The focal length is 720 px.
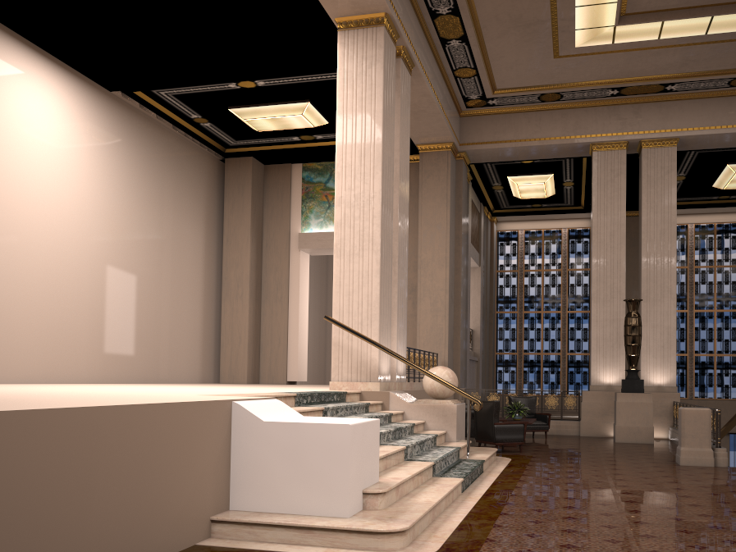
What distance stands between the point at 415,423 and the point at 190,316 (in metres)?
8.50

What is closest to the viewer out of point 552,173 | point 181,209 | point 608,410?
point 608,410

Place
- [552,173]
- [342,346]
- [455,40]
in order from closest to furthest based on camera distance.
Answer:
1. [342,346]
2. [455,40]
3. [552,173]

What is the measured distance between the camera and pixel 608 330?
15.4 metres

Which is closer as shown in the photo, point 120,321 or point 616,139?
point 120,321

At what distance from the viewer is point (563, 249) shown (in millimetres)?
23117

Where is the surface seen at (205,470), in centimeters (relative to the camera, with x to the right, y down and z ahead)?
(-113, 134, 492)

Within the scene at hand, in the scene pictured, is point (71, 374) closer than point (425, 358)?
Yes

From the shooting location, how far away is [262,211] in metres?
18.0

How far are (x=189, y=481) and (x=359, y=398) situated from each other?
546 centimetres

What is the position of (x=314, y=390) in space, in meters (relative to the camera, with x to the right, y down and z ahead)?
(-0.71, 1.53, 9.56)

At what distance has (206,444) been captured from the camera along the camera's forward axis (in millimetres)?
4945

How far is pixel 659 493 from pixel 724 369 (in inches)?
630

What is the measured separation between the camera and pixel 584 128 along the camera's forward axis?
52.6 ft

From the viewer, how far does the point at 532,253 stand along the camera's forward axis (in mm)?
23399

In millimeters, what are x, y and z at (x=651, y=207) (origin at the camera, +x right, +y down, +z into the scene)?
(6041, -1460, 15554)

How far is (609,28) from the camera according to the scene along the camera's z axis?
513 inches

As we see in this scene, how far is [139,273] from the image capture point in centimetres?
1443

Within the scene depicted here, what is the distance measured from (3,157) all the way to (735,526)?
10.8 meters

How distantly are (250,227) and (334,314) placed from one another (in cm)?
752

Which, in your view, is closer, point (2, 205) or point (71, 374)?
point (2, 205)

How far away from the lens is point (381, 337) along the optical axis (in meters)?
10.3

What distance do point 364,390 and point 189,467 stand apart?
5470mm
